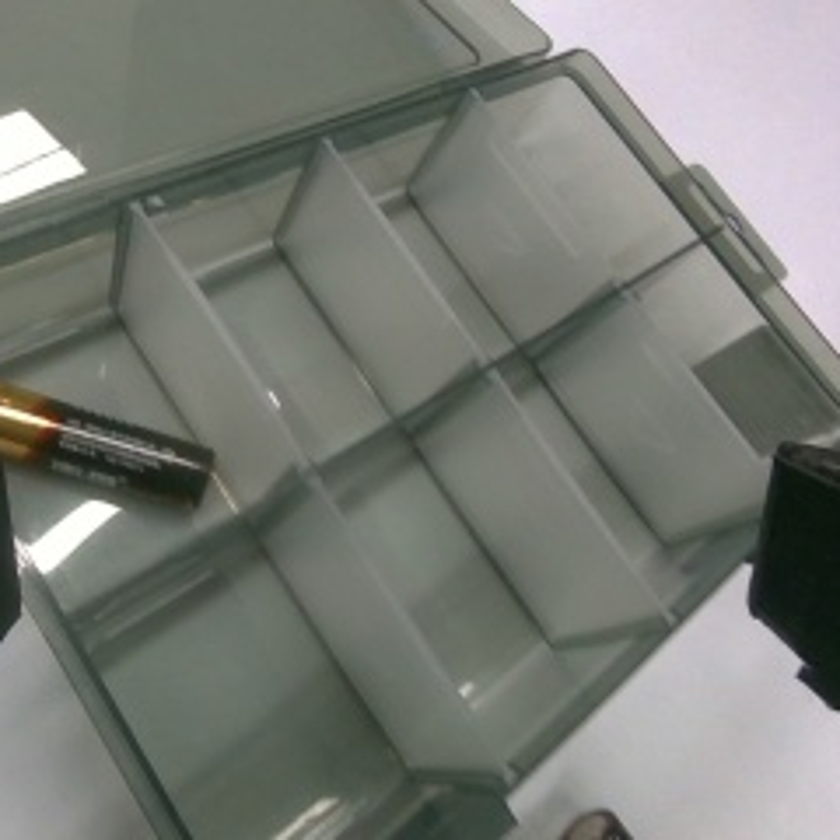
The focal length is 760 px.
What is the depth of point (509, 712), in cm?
17.3
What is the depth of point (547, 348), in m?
0.206
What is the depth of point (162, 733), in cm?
15.2
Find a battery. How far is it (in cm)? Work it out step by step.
Location: (92, 449)
Endpoints: (80, 482), (100, 415)
Apparent size = √((100 − 80)² + (482 − 415)²) = 70 px
Real size ≈ 1.4 cm
Depth = focal length × real size / apparent size = 760 × 1.4 / 70 = 15.2 cm
